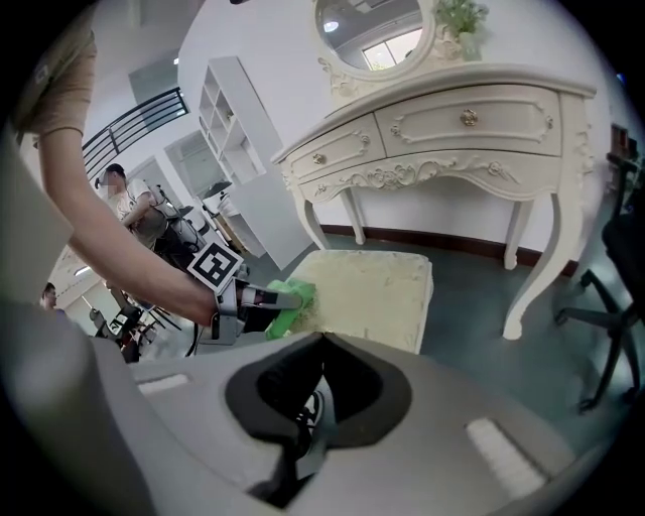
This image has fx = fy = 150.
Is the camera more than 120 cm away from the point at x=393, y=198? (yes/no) No.
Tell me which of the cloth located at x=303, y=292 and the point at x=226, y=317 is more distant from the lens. cloth located at x=303, y=292
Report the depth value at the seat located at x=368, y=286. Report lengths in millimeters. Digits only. 292
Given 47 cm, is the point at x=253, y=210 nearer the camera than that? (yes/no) No.
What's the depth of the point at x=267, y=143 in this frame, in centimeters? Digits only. 101.0
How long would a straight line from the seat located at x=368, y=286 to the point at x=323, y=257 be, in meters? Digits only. 0.182
